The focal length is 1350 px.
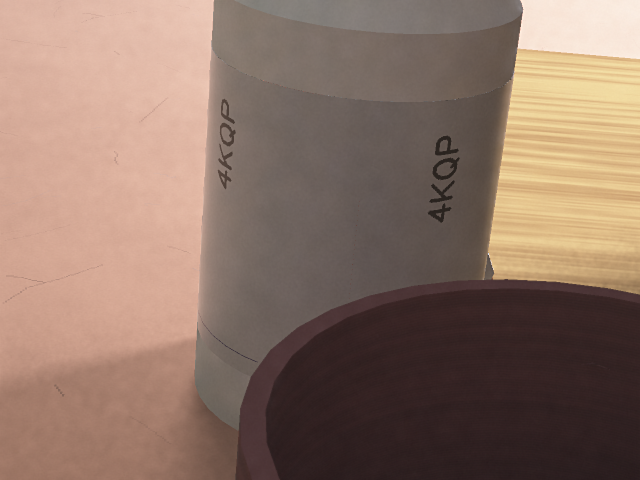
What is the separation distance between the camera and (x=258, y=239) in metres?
0.281

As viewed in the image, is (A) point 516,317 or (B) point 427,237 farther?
(B) point 427,237

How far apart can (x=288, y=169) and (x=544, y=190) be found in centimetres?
19.3

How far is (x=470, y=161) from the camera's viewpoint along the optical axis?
0.278m

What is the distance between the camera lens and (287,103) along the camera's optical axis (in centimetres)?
26.7

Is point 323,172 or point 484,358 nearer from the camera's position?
point 484,358

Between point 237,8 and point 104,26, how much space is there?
1.088ft

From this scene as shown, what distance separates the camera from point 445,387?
0.201 metres

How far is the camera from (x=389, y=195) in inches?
10.67

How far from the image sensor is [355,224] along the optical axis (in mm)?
273

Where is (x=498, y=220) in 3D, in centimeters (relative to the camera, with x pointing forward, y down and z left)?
(42.1, -0.6, -5.5)

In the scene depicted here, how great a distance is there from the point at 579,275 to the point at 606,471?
0.186m

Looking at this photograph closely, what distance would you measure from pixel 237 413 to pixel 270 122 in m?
0.069

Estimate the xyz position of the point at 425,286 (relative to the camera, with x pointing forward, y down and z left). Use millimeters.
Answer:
(194, 7, -15)

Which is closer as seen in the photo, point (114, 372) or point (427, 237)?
point (427, 237)

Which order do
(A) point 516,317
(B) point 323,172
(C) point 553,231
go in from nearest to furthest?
(A) point 516,317 → (B) point 323,172 → (C) point 553,231

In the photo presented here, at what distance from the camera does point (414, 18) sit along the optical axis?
259 mm

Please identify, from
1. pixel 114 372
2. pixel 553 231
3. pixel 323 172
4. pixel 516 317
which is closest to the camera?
pixel 516 317

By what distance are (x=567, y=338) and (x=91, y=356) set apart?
0.516 feet

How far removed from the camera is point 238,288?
28.9 centimetres

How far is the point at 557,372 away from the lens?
0.202 meters

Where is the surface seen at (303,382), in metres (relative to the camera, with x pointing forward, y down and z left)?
(0.178, 0.019, 0.002)

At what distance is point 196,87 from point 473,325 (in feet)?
1.115
